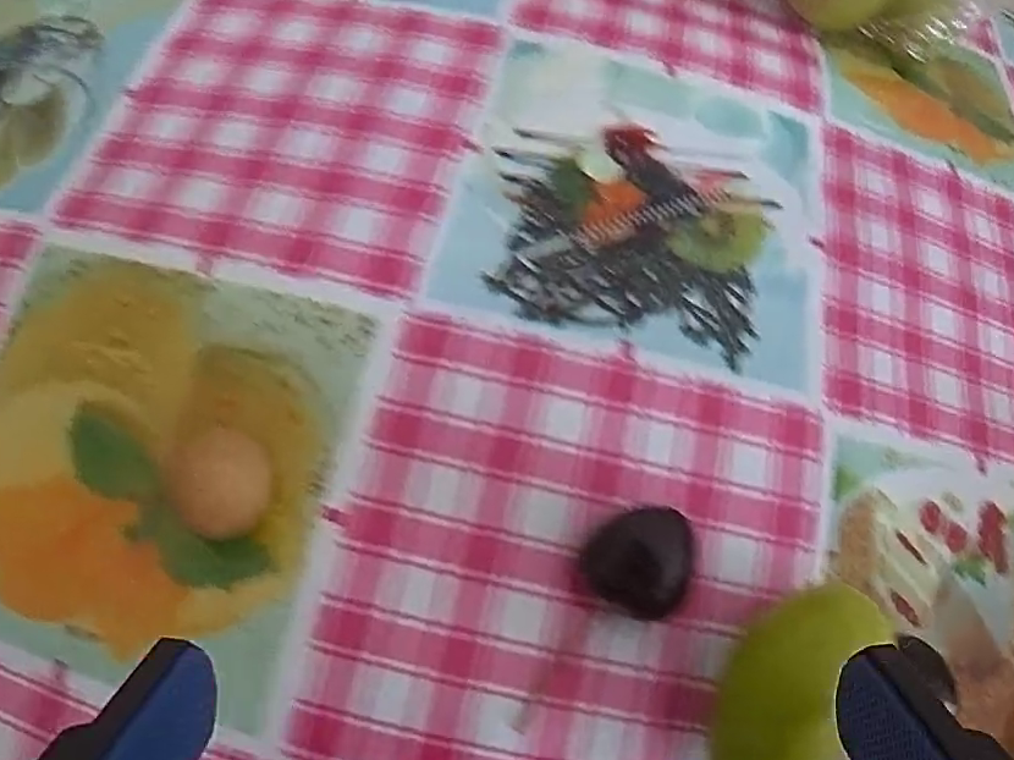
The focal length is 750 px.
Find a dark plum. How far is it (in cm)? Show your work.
Pixel: (635, 562)
Edges: (580, 544), (694, 574)
Apparent size = sqrt((694 - 580)**2 + (574 - 544)**2) = 118 px
Physical size ~ 2.7 cm
Distance = focal length * physical size / apparent size = 750 * 2.7 / 118 = 17.2 cm
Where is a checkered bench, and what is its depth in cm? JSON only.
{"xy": [288, 138], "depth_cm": 21.7}
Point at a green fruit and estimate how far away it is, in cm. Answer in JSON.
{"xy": [788, 694], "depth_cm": 14.5}
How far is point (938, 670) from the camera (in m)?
0.163
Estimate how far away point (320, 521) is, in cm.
17.7
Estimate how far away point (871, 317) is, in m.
0.221
